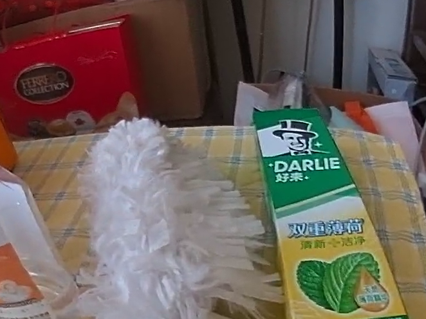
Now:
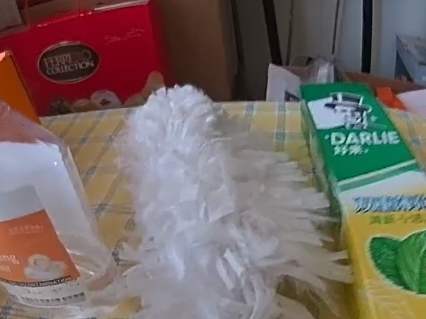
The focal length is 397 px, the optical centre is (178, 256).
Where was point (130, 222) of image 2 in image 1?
[89, 248]
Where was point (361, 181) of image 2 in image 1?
[299, 207]
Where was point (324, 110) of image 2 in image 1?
[271, 137]
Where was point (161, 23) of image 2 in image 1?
[134, 44]
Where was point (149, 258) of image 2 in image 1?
[103, 281]
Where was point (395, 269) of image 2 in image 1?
[319, 290]
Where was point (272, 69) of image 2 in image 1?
[241, 86]
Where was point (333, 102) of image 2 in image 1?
[282, 129]
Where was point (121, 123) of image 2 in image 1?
[85, 153]
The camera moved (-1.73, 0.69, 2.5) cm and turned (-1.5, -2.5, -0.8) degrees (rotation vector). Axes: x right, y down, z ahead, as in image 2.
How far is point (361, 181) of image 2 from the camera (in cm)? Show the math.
Same point in image 1: (299, 207)
Lens distortion: too large to triangulate
Depth ~ 18.7 cm
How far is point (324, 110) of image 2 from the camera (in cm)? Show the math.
Same point in image 1: (271, 137)
Lens distortion: too large to triangulate
Depth ~ 23.8 cm
